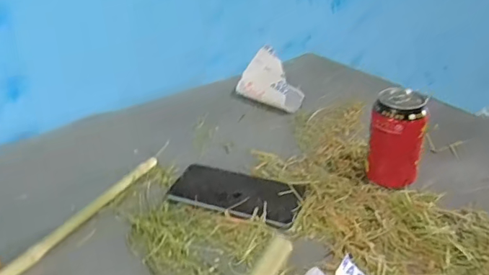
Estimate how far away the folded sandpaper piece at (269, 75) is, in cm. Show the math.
Edges: (243, 71), (304, 97)
Actual size parallel to the image plane: about 11.0 cm
Size in the image = sqrt((304 - 243)^2 + (97 - 71)^2) = 66 px
Focal length: about 480 px
Distance from the camera = focal length * actual size / size in the image = 480 * 11.0 / 66 = 80.0 cm
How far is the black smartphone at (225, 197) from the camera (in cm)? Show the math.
Edges: (177, 179), (298, 211)
Actual size parallel to the image plane: about 15.4 cm
Size in the image = sqrt((298 - 177)^2 + (211 - 179)^2) = 125 px
Distance from the camera = focal length * actual size / size in the image = 480 * 15.4 / 125 = 59.1 cm
